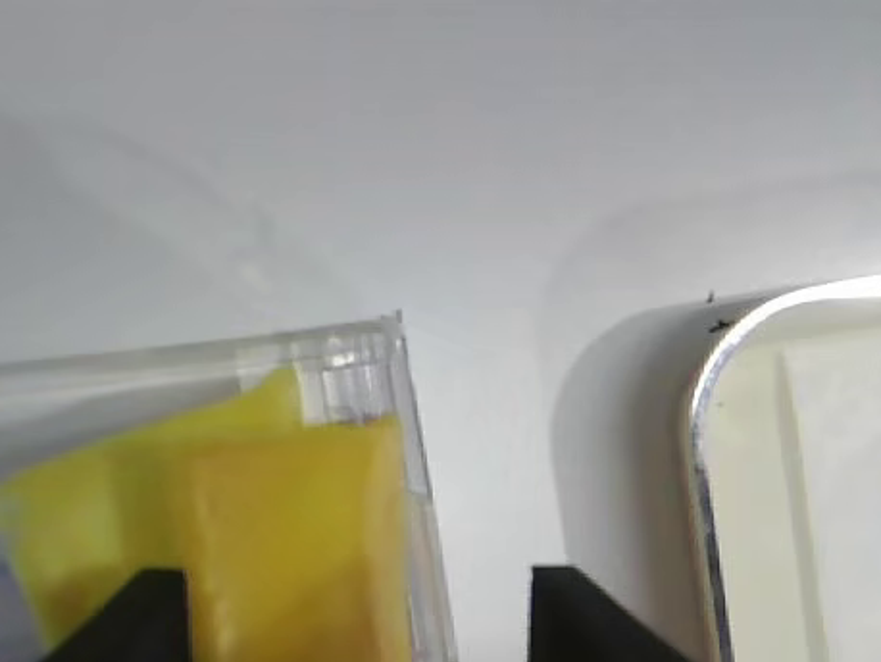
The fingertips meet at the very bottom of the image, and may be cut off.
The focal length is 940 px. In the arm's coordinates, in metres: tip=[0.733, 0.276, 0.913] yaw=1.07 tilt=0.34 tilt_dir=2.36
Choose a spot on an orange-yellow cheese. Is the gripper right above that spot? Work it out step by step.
Orange-yellow cheese: at (295, 580)
Going straight down, the gripper lands at: (354, 622)
Gap right in the picture ≈ -0.008 m
Gap up in the picture ≈ 0.007 m
Picture right, in the arm's axes = (cos(yaw), sin(yaw)) = (cos(1.07), sin(1.07)) = (0.480, 0.877)
Picture up, in the arm's axes = (-sin(yaw), cos(yaw)) = (-0.877, 0.480)
Move = gap right × picture right + gap up × picture up = -0.008 × (0.480, 0.877) + 0.007 × (-0.877, 0.480) = (-0.010, -0.004) m
Target = tip + move = (0.733, 0.276) + (-0.010, -0.004) = (0.723, 0.272) m
Length of the move = √((-0.010)² + (-0.004)²) = 0.011 m
Lined up (within 0.02 m)? 0.011 < 0.02, so yes
